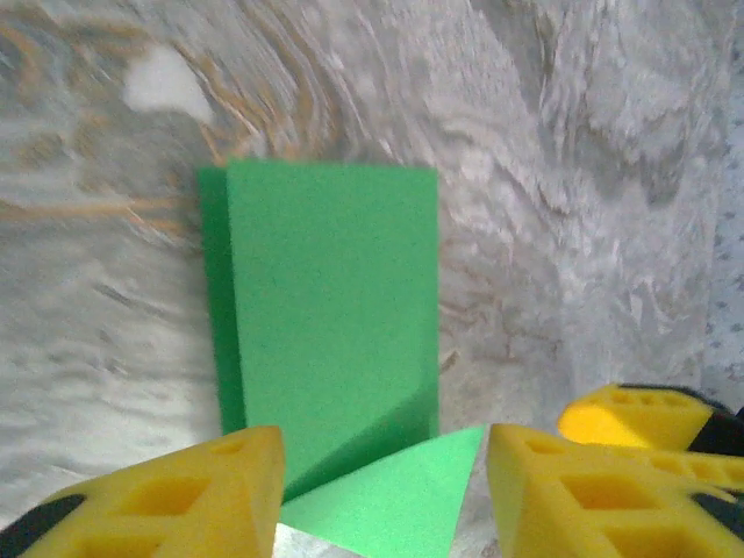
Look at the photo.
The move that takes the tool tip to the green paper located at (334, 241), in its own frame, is 0.6 in to the left, 0.7 in up and 2.8 in forward.
